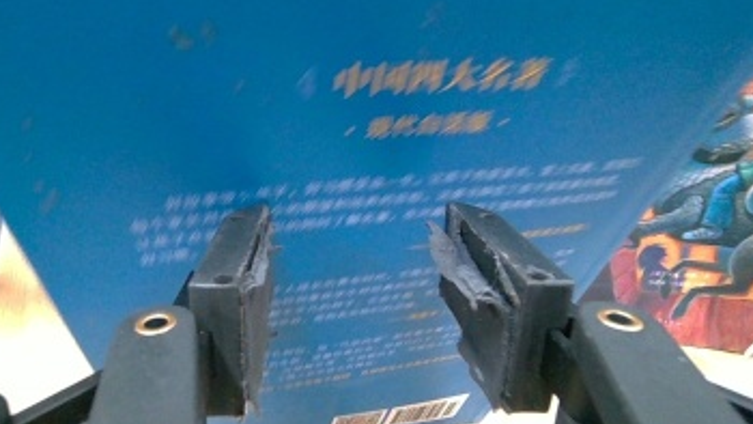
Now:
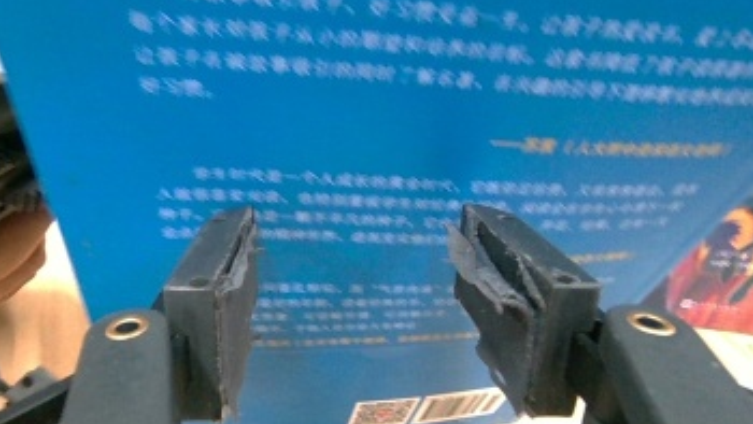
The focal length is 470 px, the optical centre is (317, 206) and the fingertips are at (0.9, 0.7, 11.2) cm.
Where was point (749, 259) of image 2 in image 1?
[681, 278]
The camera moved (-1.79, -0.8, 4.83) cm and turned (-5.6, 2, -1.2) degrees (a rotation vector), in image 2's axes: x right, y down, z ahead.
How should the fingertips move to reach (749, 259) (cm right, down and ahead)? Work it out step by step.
Same point in image 1: (681, 278)
Lens distortion: small
Without the rotation = (681, 278) rotated by (5.6, -2, 1.2) degrees = (651, 237)
Shift in x = 651 - 749 = -98 px
Pixels from centre = 651 - 317 = 334 px
Depth = (focal length * move right - pixels from centre * move ahead) / shift = (470 * (-1.79) - 334 * 4.83) / (-98) = (-841.3 - 1613.22) / (-98) = -2454.52 / (-98) = 25.0 cm
Right of the camera: about 23.3 cm
Down from the camera: about 2.8 cm
From the fingertips = (right, down, depth) - fingertips = (23.3, 2.8, 25.0) - (0.9, 0.7, 11.2) = (22.4, 2.1, 13.8) cm
Would closing now pinch that exact spot? no
